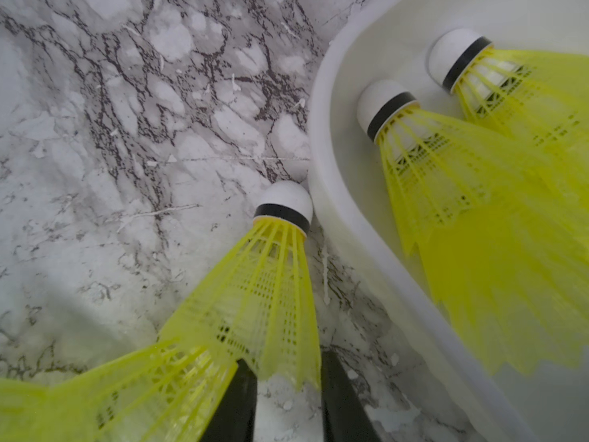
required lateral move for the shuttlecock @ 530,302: right
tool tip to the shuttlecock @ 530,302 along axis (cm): 1.3
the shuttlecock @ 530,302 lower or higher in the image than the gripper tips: higher
